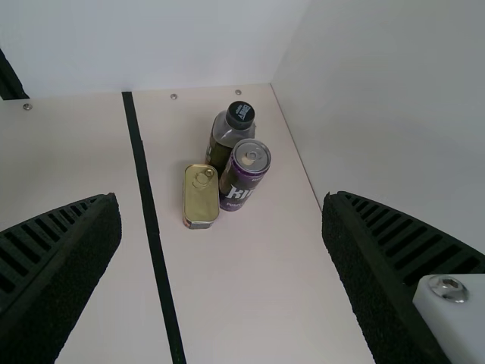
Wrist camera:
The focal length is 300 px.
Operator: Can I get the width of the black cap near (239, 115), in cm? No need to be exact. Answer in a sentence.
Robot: Measured across, the black cap near (239, 115) comes to 4 cm.
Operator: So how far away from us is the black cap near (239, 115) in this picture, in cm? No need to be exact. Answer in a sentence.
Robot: The estimated depth of the black cap near (239, 115) from the camera is 42 cm.
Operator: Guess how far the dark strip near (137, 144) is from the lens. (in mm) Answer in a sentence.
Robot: In camera coordinates, the dark strip near (137, 144) has a depth of 541 mm.
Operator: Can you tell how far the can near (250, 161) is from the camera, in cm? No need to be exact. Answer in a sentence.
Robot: The depth of the can near (250, 161) is 41 cm.
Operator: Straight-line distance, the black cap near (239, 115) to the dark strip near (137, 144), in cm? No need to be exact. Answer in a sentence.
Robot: The Euclidean distance from the black cap near (239, 115) to the dark strip near (137, 144) measures 23 cm.
